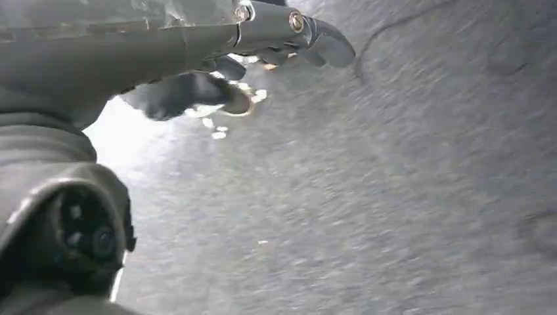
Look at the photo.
- As seen in the photo, which lies farther from the camera: point (255, 113) or the grey carpet at (394, 197)?
= point (255, 113)
- Tell me the distance from the camera to point (360, 199). (Unit: centimetres) Number only.
= 61
- Based on this photo, what's the distance between point (517, 222) and the grey carpet at (394, 197), in centimetres? Number only.
= 20
